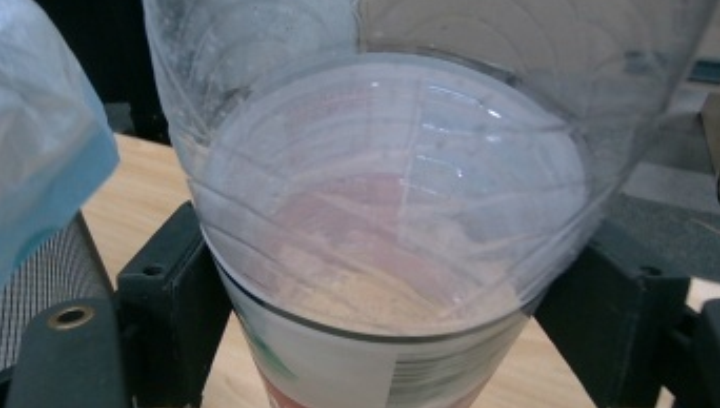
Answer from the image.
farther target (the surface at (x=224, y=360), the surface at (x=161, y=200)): surface at (x=161, y=200)
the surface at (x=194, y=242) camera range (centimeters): 7.9
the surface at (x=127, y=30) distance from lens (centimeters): 144.7
